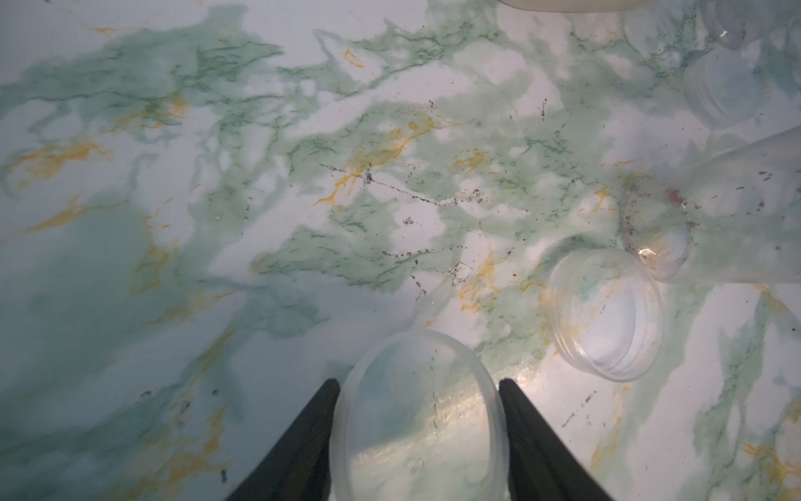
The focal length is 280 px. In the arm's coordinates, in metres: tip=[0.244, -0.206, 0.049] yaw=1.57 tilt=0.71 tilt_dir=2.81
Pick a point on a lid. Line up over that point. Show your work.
Lid: pixel (416, 430)
Where the gripper would land: (392, 368)
Error right in the picture ≈ 0.012 m
Error up in the picture ≈ -0.026 m
Picture right, in the arm's axes = (cos(yaw), sin(yaw)) = (cos(1.57), sin(1.57)) = (0.001, 1.000)
Picture up, in the arm's axes = (-sin(yaw), cos(yaw)) = (-1.000, 0.001)
Move = error right · picture right + error up · picture up = 0.012 · (0.001, 1.000) + (-0.026) · (-1.000, 0.001) = (0.026, 0.012) m
New position = tip + move = (0.244, -0.206) + (0.026, 0.012) = (0.270, -0.194) m
Length of the move = √(0.026² + 0.012²) = 0.029 m
Lined up before moving (within 0.02 m)? 0.029 ≥ 0.02, so no
